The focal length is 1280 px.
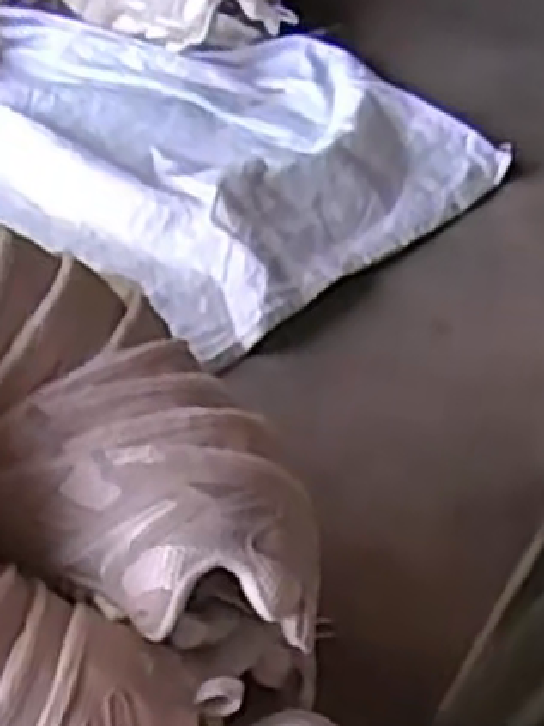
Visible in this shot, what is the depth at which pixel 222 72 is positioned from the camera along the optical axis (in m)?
1.44

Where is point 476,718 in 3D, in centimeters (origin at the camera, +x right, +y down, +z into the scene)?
(13.5, 23.4, 83.2)

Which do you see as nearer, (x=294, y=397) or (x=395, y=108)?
(x=294, y=397)

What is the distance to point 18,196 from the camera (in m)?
1.31

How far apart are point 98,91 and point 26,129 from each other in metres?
0.11

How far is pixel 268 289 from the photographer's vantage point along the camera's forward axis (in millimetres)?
1138

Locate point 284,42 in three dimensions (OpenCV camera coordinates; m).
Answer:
(0.012, -0.348, 1.450)

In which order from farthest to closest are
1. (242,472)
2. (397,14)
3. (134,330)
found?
(397,14), (134,330), (242,472)

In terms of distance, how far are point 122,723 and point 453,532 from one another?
410mm

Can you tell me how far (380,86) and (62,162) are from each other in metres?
0.33

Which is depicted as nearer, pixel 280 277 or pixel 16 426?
pixel 16 426

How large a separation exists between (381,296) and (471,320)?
8.4 cm

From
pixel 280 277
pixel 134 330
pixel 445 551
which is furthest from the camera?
pixel 280 277

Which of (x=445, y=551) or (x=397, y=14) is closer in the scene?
(x=445, y=551)

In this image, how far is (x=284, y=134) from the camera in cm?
136.7

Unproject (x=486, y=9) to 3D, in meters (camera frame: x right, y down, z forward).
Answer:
(0.244, -0.401, 1.532)

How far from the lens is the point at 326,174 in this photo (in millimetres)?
1244

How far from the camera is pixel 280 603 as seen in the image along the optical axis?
637 millimetres

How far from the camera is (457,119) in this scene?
130.4 cm

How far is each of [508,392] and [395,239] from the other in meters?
0.22

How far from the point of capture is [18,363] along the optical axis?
2.233ft

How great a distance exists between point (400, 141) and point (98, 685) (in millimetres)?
802

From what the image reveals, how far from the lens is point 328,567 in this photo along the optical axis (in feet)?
3.01
